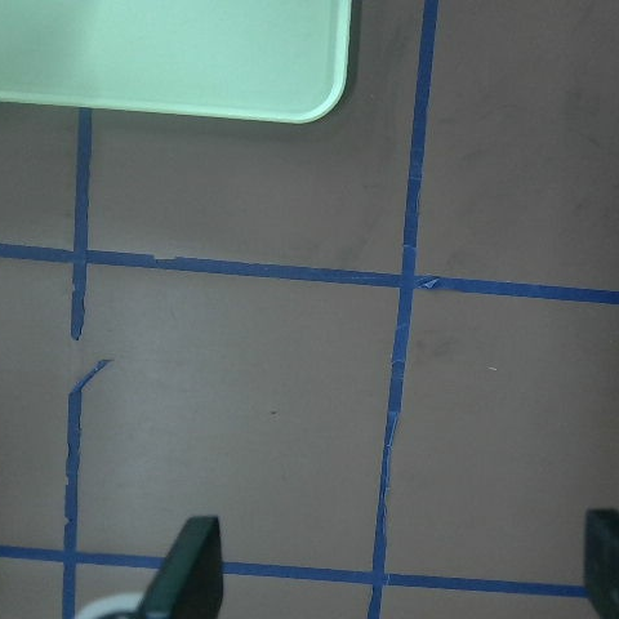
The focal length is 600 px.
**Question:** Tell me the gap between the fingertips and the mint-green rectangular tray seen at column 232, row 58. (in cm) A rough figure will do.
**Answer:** 37 centimetres.

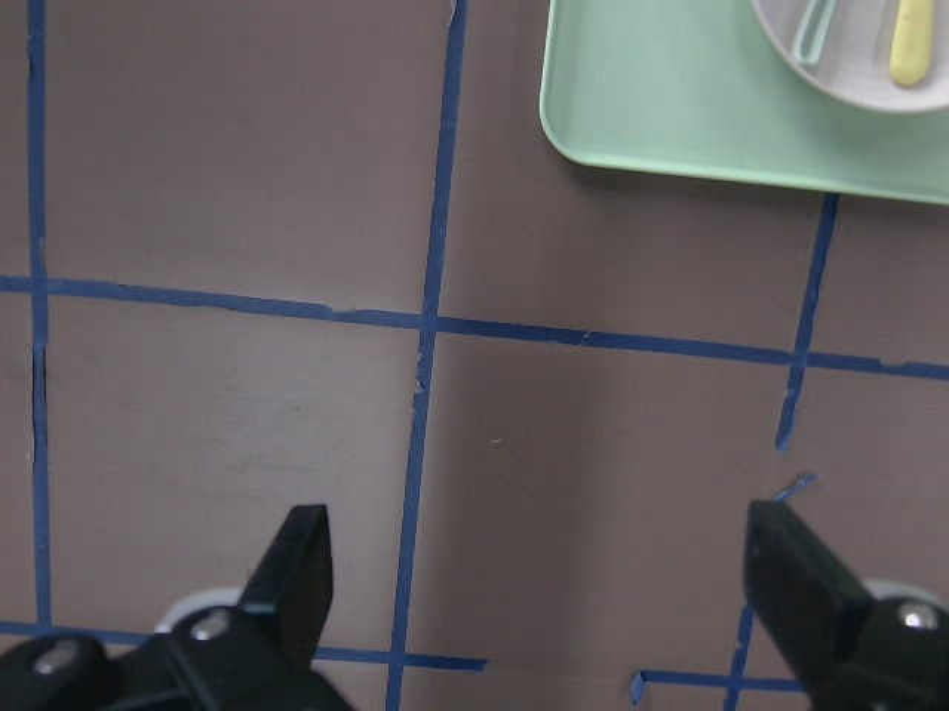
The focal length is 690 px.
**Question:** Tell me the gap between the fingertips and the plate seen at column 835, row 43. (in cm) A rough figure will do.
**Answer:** 39 centimetres.

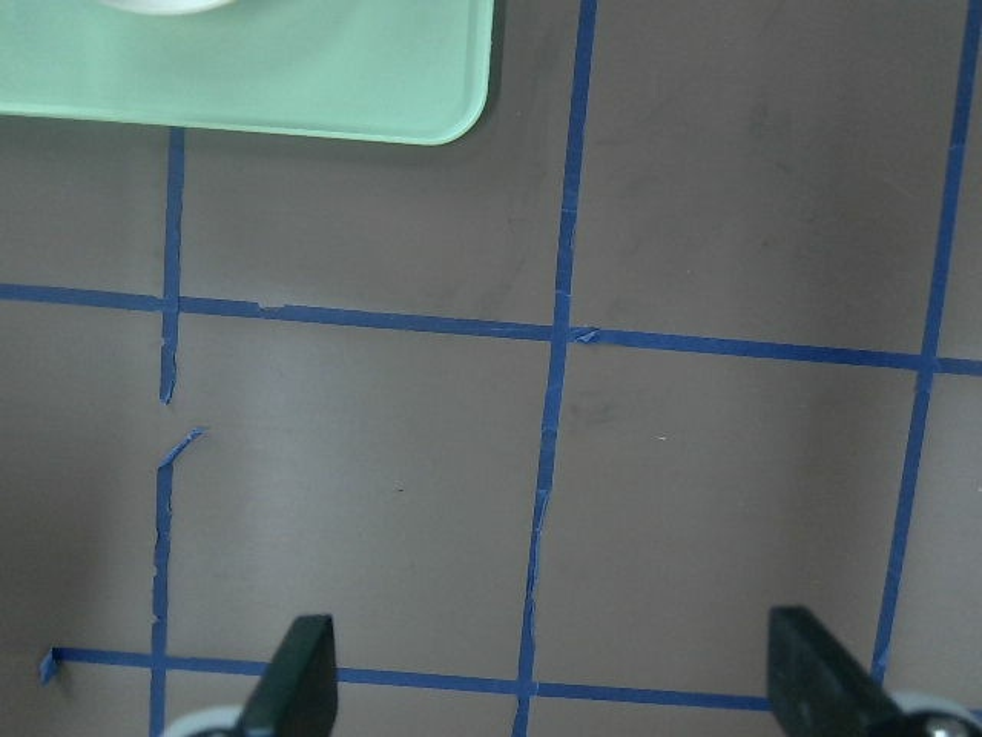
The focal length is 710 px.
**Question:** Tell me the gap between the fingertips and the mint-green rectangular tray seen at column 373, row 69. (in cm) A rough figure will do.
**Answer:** 36 centimetres.

